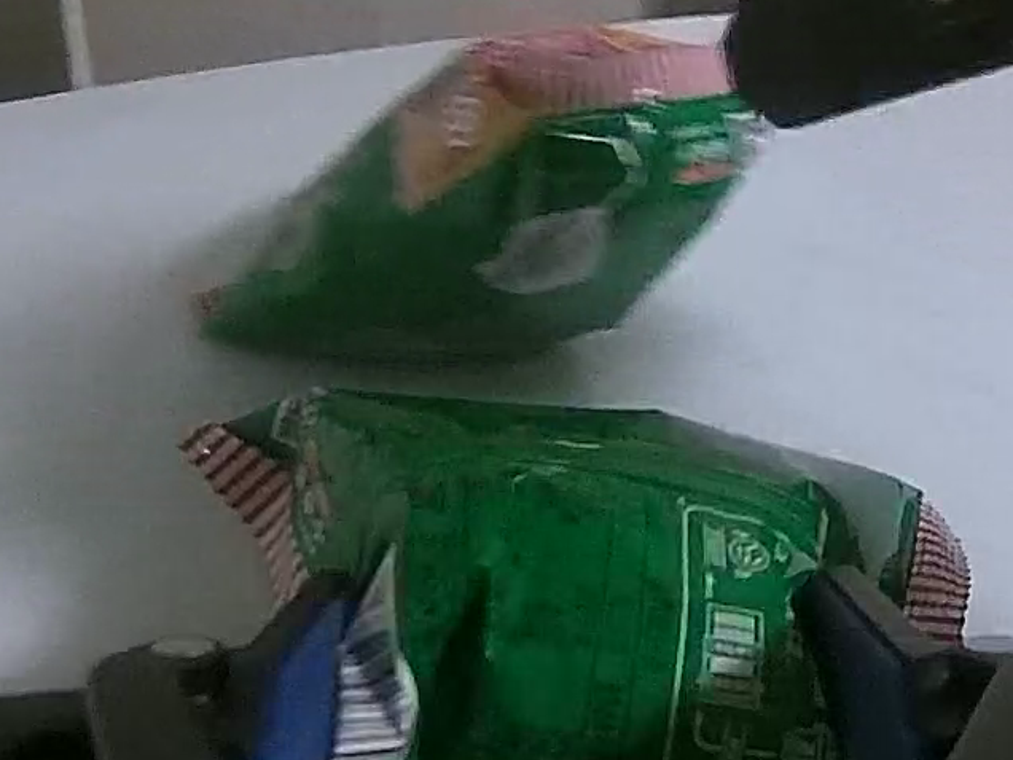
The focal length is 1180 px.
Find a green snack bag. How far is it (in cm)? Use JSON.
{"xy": [512, 206], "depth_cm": 22.9}
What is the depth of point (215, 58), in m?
0.51
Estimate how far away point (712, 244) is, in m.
0.35
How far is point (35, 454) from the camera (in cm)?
25.8
